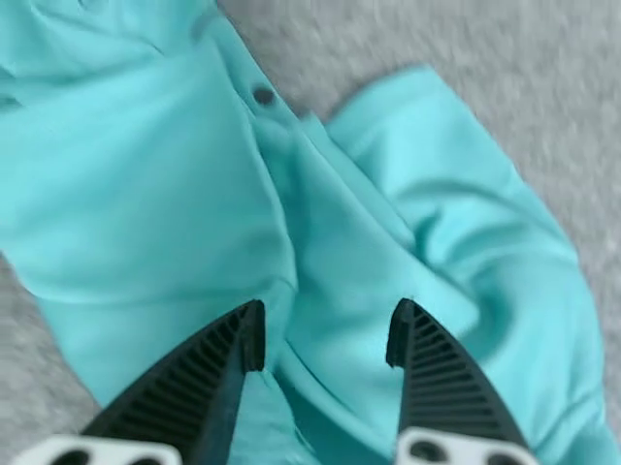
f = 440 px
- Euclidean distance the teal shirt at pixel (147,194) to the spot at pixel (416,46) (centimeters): 13
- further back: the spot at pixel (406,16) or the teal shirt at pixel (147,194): spot at pixel (406,16)
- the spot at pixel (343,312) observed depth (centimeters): 14
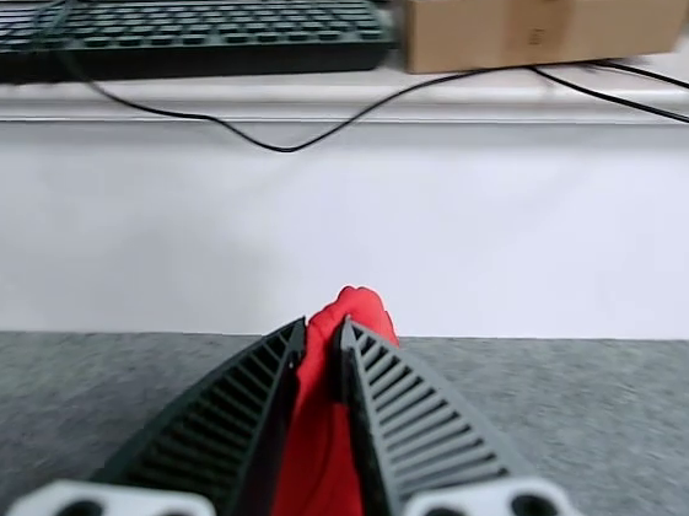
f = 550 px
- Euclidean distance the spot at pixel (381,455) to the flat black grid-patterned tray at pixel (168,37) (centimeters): 35
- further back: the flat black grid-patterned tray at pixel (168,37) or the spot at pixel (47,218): spot at pixel (47,218)
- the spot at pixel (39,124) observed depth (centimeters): 41
